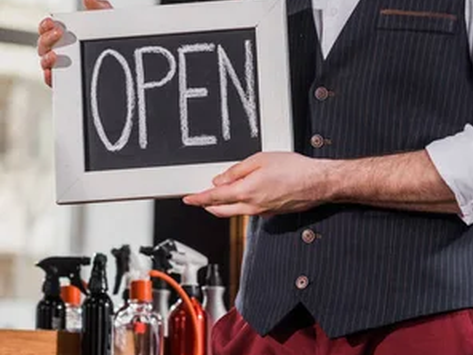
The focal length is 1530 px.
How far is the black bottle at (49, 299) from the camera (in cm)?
276.4
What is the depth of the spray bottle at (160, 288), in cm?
284.8
